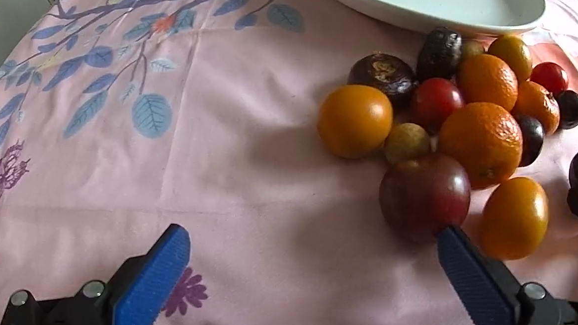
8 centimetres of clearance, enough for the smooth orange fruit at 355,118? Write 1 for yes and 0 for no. 1
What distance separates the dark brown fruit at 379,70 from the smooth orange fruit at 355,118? Roughly 4.4 centimetres
